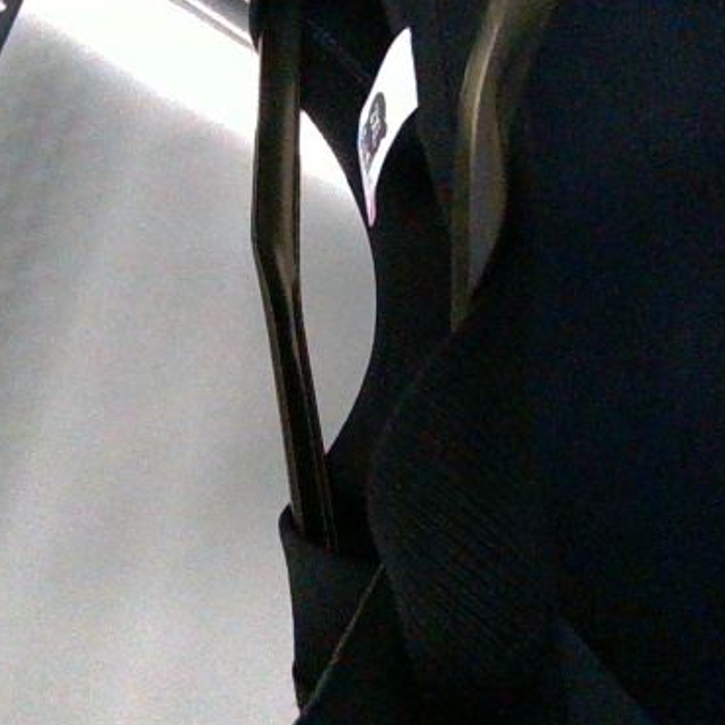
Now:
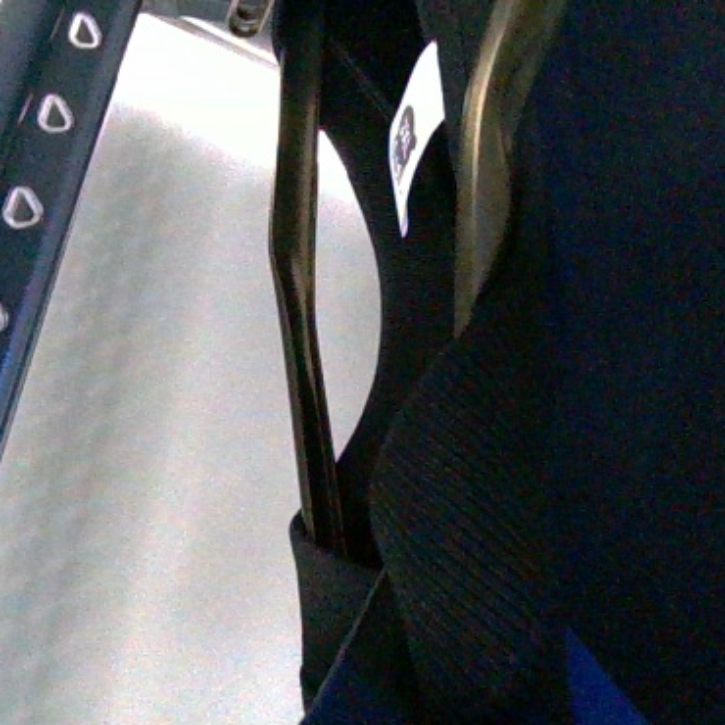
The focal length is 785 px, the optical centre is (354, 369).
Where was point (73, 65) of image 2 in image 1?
out of view
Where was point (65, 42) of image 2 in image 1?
out of view
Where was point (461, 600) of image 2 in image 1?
on the gripper
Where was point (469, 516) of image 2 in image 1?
on the gripper
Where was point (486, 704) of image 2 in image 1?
on the gripper
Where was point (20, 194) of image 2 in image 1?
out of view
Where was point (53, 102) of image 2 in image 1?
out of view
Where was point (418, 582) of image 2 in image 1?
on the gripper
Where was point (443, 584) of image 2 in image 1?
on the gripper
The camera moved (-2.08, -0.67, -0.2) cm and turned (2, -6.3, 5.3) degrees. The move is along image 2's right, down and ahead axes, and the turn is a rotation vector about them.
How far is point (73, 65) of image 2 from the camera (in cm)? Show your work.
Match in image 1: out of view, so can't triangulate
Depth by eye ≈ 37.7 cm
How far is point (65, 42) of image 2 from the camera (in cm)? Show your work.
Match in image 1: out of view, so can't triangulate
Depth by eye ≈ 37.8 cm
